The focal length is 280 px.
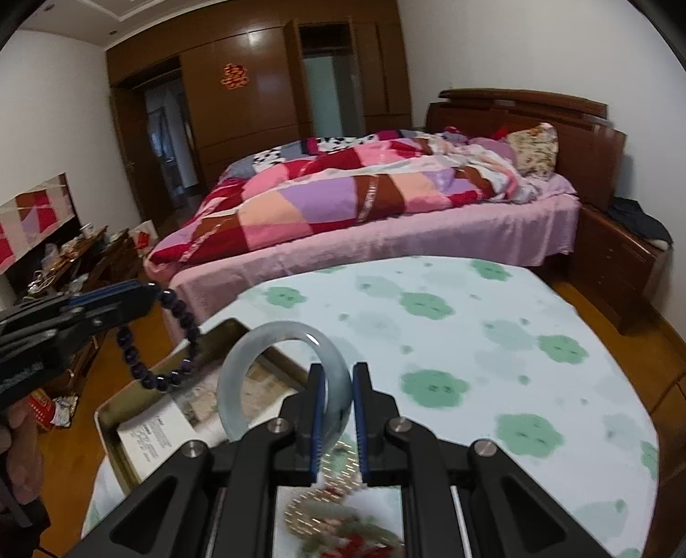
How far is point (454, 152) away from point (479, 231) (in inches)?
26.46

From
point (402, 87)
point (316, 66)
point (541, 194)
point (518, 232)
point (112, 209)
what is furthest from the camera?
point (316, 66)

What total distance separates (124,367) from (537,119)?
2.810 m

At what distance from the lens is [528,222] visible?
0.997 metres

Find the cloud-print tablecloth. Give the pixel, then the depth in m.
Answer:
(458, 345), 0.279 m

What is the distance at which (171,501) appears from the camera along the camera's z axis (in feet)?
0.131

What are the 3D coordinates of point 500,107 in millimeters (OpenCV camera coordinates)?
(1179, -1304, 1557)

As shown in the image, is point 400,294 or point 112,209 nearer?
point 400,294

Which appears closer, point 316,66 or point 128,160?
point 128,160

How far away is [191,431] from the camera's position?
0.701ft

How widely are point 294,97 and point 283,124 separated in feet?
1.185

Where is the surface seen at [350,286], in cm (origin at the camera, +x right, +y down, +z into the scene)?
(1.1, 1.0, 38.9)

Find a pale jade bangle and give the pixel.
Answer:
(280,377)

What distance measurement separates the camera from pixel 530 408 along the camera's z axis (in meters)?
0.198

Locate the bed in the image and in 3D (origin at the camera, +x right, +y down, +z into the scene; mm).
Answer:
(390, 208), at (163, -245, 944)

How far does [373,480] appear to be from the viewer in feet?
0.204

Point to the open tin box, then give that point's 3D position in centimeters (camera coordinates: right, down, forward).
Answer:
(112, 426), at (-24.1, 14.8, 18.5)

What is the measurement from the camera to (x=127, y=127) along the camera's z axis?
2.237 m

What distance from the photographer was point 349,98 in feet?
10.004

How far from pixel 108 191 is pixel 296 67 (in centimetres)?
234.0

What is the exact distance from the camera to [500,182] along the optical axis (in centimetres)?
104.2
